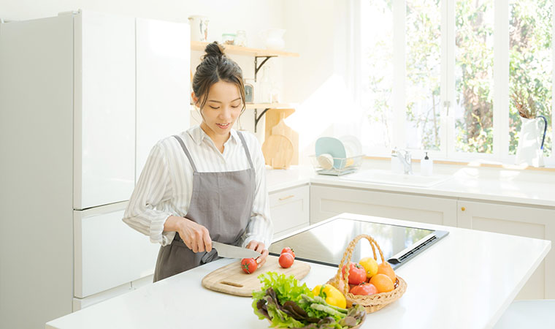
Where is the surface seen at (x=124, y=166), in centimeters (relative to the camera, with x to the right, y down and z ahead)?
(-74, 1, 261)

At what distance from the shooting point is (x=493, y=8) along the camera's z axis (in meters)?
3.78

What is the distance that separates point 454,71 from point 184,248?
281 centimetres

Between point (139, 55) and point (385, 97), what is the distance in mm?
2277

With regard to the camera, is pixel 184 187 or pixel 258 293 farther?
pixel 184 187

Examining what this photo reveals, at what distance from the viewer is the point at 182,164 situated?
6.03 feet

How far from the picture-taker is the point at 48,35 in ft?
8.07

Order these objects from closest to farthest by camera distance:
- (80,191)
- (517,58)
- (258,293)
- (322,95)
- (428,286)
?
(258,293)
(428,286)
(80,191)
(517,58)
(322,95)

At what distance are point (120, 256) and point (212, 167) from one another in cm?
102

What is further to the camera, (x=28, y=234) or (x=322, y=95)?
(x=322, y=95)

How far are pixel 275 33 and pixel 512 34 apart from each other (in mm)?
1663

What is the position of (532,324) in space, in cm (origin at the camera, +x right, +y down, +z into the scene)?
(92, 57, 195)

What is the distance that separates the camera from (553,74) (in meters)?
3.58

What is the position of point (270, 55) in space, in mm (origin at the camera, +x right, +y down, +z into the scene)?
(-53, -833, 4164)

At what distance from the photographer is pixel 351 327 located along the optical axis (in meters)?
1.14

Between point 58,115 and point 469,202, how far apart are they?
2.29 metres

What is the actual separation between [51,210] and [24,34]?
0.83 metres

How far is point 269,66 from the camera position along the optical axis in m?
4.21

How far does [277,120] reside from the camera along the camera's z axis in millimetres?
4359

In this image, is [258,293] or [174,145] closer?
[258,293]

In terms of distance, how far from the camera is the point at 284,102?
466 cm

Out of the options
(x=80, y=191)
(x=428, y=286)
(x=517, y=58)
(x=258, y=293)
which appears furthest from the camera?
(x=517, y=58)

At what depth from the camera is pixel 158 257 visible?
199cm
